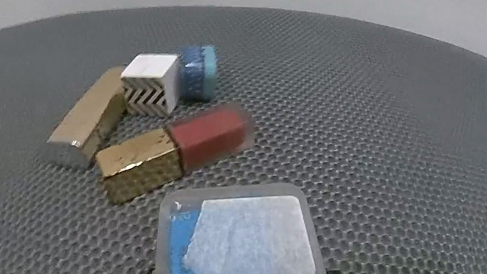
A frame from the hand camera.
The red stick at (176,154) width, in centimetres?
Somewhere near 3.0cm.
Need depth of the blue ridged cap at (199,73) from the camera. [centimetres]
Approximately 21.4cm.
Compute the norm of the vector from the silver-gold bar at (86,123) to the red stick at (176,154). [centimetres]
It's about 6.9cm.
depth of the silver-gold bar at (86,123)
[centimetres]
Around 18.5cm.
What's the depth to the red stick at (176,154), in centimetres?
About 17.1cm.
